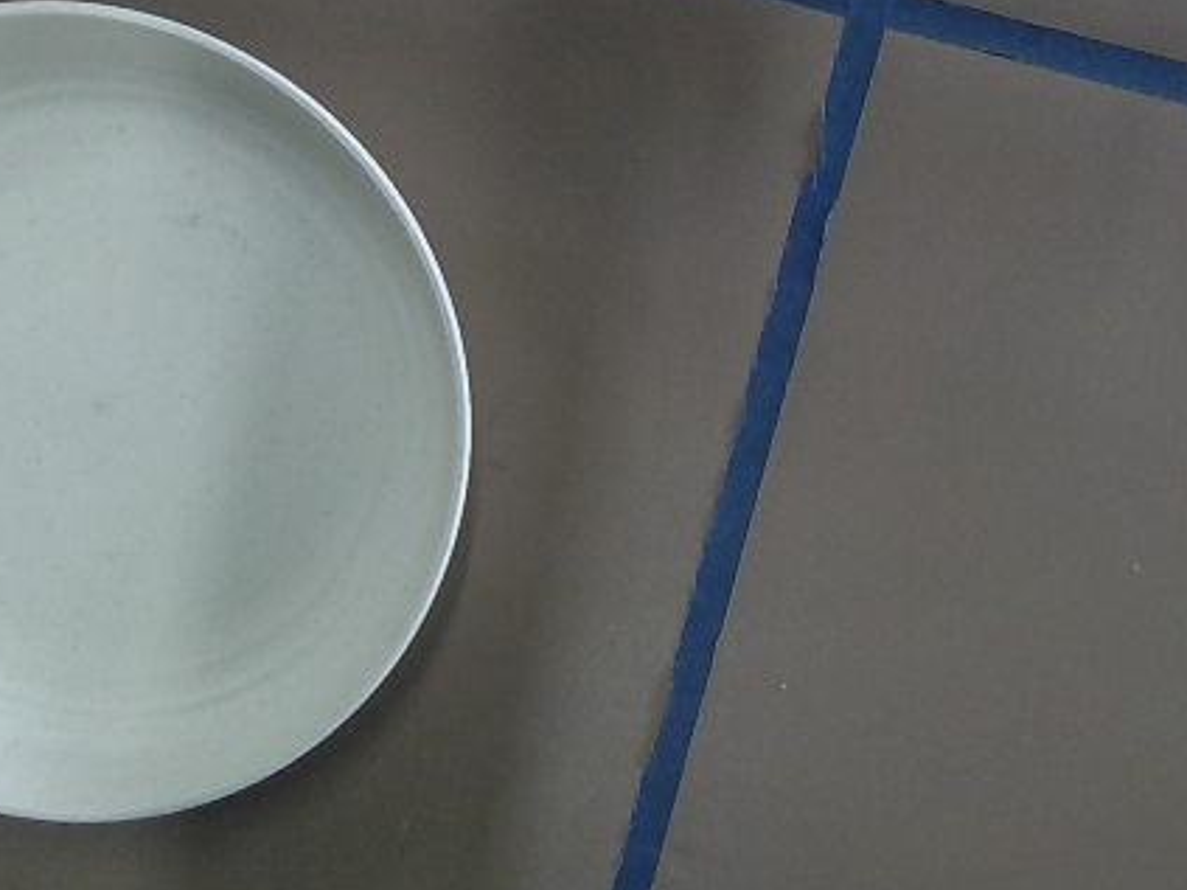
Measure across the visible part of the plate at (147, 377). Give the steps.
Physical size ≈ 20.1 cm
Opposite edges: (144, 15), (144, 815)
Size in pixels = 815 − 15 = 800 px
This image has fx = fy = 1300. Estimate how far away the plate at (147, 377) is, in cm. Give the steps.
Depth = focal length × physical size / size in pixels = 1300 × 20.1 / 800 = 32.7 cm
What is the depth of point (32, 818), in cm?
32.9
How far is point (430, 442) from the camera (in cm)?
33.0
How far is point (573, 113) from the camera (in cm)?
33.2
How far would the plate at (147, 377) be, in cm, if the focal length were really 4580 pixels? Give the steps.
Depth = focal length × physical size / size in pixels = 4580 × 20.1 / 800 = 115.1 cm
